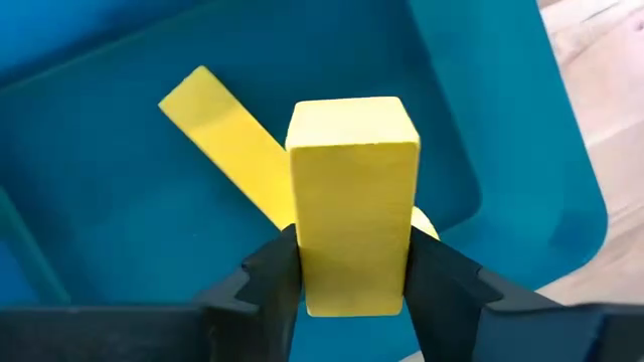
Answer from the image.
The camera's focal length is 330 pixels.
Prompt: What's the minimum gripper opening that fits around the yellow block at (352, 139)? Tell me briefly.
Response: 2.8 cm wide.

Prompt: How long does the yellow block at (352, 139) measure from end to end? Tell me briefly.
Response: 6.4 cm or so.

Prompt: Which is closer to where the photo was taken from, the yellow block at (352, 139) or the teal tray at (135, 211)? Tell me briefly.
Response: The yellow block, I think.

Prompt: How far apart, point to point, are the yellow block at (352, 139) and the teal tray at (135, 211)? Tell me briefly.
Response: Just about 14.7 cm.

